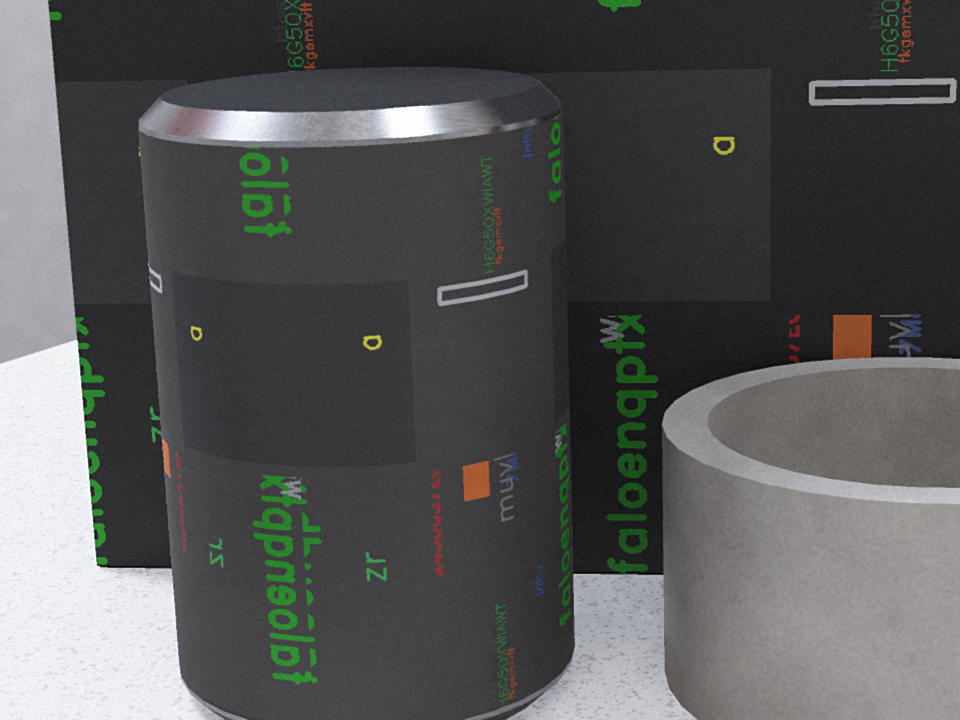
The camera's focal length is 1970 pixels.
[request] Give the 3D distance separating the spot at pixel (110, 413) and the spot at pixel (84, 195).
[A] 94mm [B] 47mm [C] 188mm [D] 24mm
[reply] [B]
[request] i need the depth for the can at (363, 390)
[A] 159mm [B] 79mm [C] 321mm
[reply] [C]
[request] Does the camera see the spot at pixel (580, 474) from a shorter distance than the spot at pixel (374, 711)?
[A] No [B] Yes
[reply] [A]
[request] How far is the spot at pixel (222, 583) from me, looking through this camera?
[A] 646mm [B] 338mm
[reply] [B]
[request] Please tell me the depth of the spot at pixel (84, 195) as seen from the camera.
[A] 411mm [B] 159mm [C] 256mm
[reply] [A]
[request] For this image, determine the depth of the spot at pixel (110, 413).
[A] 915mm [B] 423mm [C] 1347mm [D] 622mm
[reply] [B]
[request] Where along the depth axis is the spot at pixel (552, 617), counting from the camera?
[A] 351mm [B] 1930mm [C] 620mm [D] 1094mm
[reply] [A]
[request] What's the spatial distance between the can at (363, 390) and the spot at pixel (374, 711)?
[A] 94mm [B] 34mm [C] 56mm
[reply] [C]
